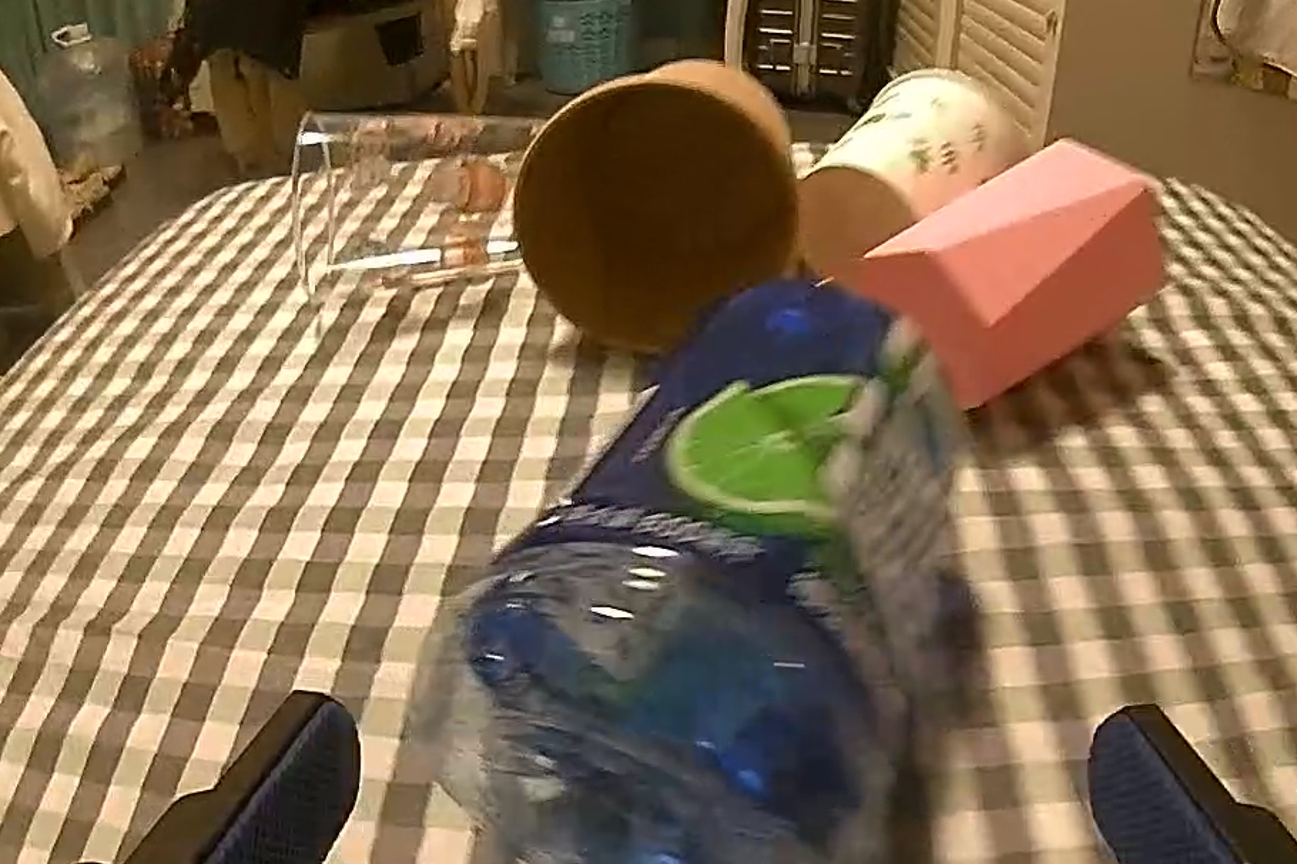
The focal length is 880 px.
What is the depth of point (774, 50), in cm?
209.9
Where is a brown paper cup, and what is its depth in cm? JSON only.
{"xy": [653, 190], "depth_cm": 29.1}
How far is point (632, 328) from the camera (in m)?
0.28
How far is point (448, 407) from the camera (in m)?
0.25
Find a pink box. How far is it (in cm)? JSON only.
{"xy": [1049, 254], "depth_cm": 23.3}
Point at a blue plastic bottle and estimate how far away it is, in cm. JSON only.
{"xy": [676, 692], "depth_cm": 10.6}
